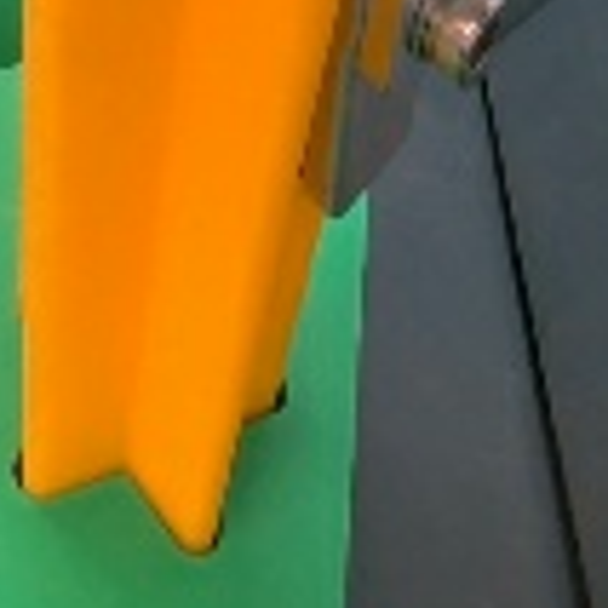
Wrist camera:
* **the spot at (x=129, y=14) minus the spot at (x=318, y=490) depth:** -5.9 cm
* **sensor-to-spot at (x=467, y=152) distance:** 33.0 cm
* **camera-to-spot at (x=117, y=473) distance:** 15.6 cm
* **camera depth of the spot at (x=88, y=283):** 13.2 cm
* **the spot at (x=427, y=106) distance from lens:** 33.9 cm
